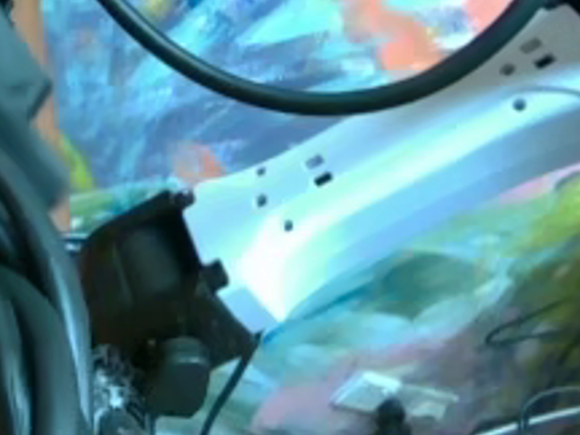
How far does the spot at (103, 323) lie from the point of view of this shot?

409 mm

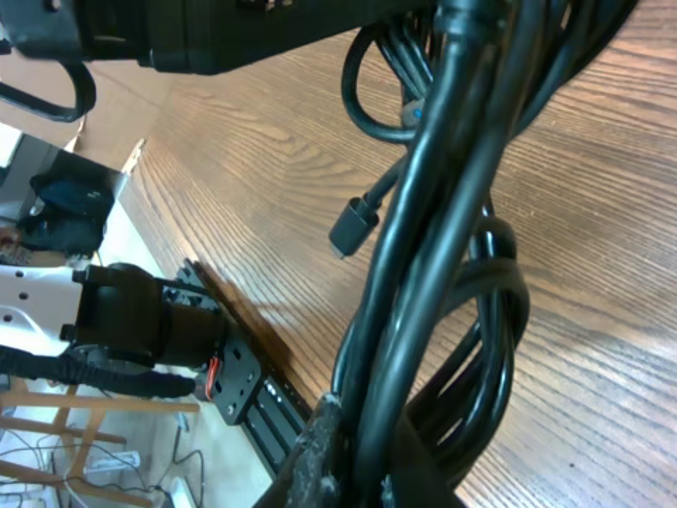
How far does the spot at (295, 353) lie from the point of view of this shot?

442 mm

